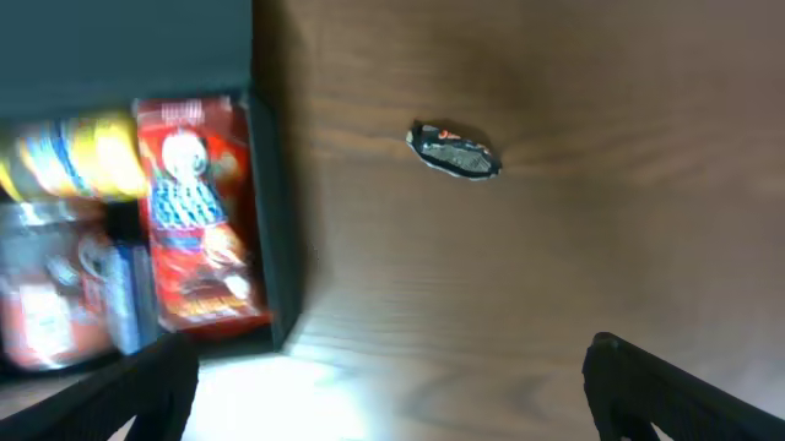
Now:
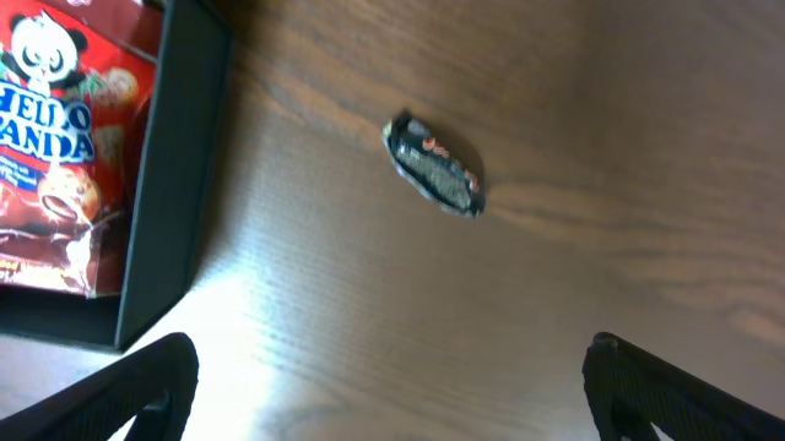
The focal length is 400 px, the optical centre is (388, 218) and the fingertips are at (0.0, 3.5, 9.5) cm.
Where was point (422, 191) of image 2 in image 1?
[451, 173]
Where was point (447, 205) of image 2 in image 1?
[473, 176]
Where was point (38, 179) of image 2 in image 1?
[204, 243]
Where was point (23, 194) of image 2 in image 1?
[197, 257]
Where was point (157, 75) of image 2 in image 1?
[252, 152]
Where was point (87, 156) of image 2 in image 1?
[227, 217]
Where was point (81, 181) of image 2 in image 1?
[229, 235]
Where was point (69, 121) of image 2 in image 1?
[213, 197]
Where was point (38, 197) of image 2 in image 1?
[206, 256]
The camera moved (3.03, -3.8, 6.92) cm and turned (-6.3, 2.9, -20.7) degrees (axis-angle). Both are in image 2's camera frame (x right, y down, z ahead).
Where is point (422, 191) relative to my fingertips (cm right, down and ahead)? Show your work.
Same point in image 1: (451, 173)
Lens distortion: small
Corrected for the turn = (451, 173) rotated by (6.3, -2.9, 20.7) degrees = (451, 151)
Parallax in y = 151 - 191 = -40 px
Pixels from centre = 151 - 218 = -67 px
Depth = (focal length * move down - pixels from centre * move ahead) / parallax = (400 * (-3.8) - (-67) * 6.92) / (-40) = (-1520 - (-463.64)) / (-40) = -1056.36 / (-40) = 26.4 cm
Right of the camera = (x - centre x) * depth / focal length = (422 - 388) * 26.4 / 400 = 2.2 cm
Down from the camera = (y - centre y) * depth / focal length = (191 - 218) * 26.4 / 400 = -1.8 cm
Offset = (right, down, depth) - fingertips = (2.2, -1.8, 26.4) - (0.0, 3.5, 9.5) = (2.2, -5.3, 16.9) cm
Between the fingers? no
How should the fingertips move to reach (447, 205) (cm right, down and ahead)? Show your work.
Same point in image 1: (473, 176)
Lens distortion: small
Corrected for the turn = (473, 176) rotated by (6.3, -2.9, 20.7) degrees = (471, 162)
Parallax in y = 162 - 205 = -43 px
Pixels from centre = 162 - 218 = -56 px
Depth = (focal length * move down - pixels from centre * move ahead) / parallax = (400 * (-3.8) - (-56) * 6.92) / (-43) = (-1520 - (-387.52)) / (-43) = -1132.48 / (-43) = 26.3 cm
Right of the camera = (x - centre x) * depth / focal length = (447 - 388) * 26.3 / 400 = 3.9 cm
Down from the camera = (y - centre y) * depth / focal length = (205 - 218) * 26.3 / 400 = -0.9 cm
Offset = (right, down, depth) - fingertips = (3.9, -0.9, 26.3) - (0.0, 3.5, 9.5) = (3.9, -4.4, 16.8) cm
Between the fingers? no
